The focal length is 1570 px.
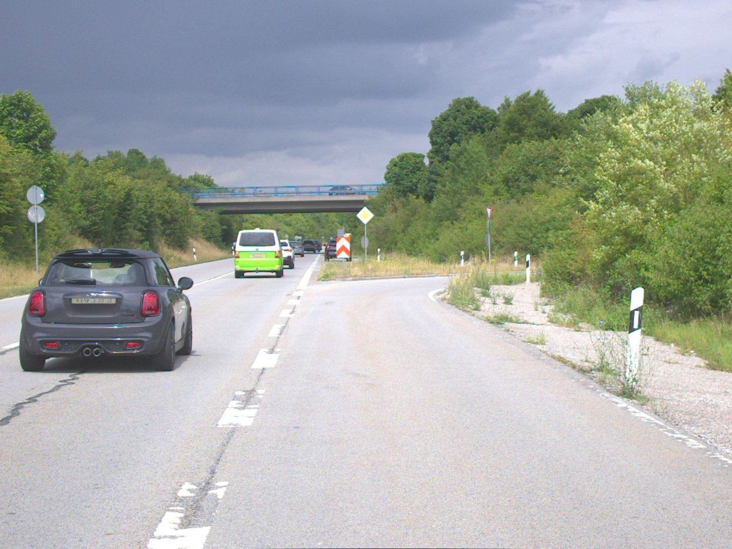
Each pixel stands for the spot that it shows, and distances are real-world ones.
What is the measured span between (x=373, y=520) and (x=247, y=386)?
7.38 metres

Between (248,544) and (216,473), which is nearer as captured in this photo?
(248,544)

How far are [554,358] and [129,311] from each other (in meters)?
5.36

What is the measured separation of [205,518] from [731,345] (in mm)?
15103

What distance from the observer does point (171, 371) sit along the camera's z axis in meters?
17.1

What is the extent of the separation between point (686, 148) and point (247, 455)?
23.7 meters

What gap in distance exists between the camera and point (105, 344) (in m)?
16.7

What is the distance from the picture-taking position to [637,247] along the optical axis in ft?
111

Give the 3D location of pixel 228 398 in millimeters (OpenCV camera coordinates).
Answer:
(-1272, 1139, 14527)

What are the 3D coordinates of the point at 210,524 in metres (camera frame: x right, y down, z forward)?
(-0.82, 1.30, 8.24)

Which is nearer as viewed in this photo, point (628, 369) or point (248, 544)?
point (248, 544)

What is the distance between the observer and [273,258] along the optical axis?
61.7 meters

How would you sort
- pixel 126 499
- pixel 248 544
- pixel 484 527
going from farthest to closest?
pixel 126 499 → pixel 484 527 → pixel 248 544

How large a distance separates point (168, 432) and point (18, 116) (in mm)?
67681

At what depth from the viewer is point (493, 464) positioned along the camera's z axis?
1036cm

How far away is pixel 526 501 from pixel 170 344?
8.53 meters

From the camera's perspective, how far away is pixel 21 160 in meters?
64.1

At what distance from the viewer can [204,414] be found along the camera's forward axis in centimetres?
1309

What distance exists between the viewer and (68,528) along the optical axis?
26.7ft

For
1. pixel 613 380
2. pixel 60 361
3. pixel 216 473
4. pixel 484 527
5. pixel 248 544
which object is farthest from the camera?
pixel 60 361

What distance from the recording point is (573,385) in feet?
51.6

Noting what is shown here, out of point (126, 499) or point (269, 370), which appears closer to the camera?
point (126, 499)

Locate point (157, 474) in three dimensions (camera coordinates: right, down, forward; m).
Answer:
(-1.32, 1.26, 9.95)
